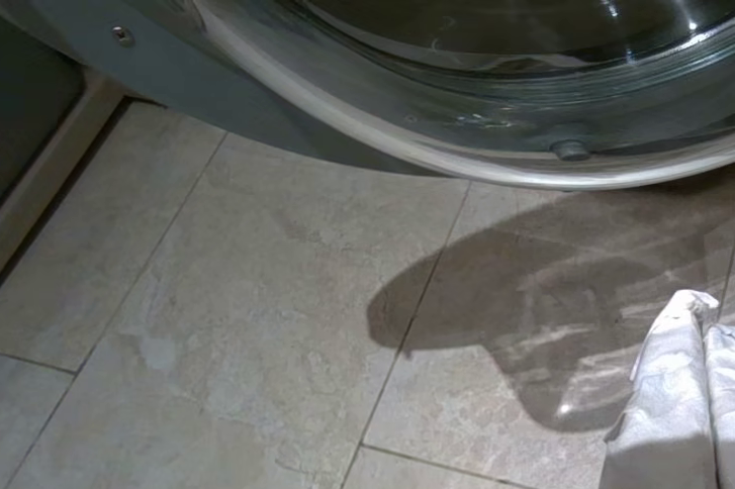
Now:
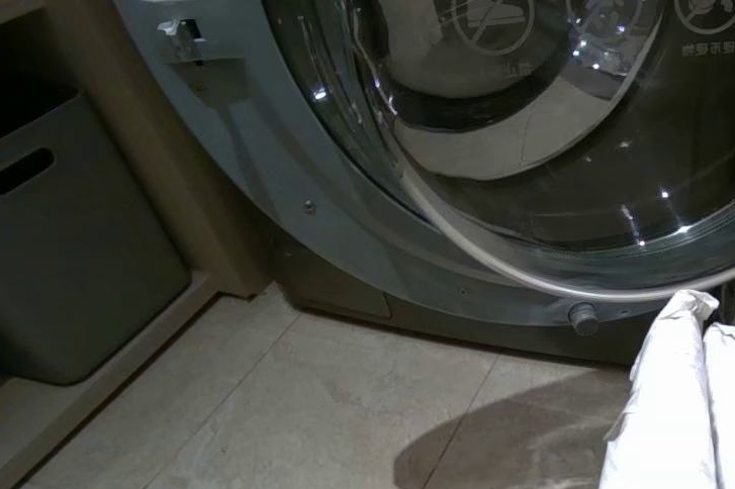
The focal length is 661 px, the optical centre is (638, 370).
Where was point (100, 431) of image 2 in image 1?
[26, 282]
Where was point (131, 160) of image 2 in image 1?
out of view
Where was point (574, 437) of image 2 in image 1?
[571, 275]
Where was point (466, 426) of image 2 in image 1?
[445, 265]
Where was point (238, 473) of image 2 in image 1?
[193, 329]
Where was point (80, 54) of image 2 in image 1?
out of view
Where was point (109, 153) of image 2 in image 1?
out of view
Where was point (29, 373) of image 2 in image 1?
out of view
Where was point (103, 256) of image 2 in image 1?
out of view
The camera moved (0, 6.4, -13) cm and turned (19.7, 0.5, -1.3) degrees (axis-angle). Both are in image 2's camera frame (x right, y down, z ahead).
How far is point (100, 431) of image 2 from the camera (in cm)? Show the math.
Match in image 1: (26, 282)
Lens distortion: small
Corrected for the turn = (26, 282) rotated by (-19.7, -0.5, 1.3) degrees = (8, 498)
Parallax in x = 8 - 100 = -92 px
Pixels from centre = 8 - 638 = -630 px
Depth = (focal length * move right - pixels from centre * move ahead) / parallax = (661 * 0 - (-630) * (-13)) / (-92) = (0 - 8190) / (-92) = -8190 / (-92) = 89.0 cm
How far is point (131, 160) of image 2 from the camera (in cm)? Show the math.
Match in image 1: out of view, so can't triangulate
Estimated depth ~ 86.3 cm
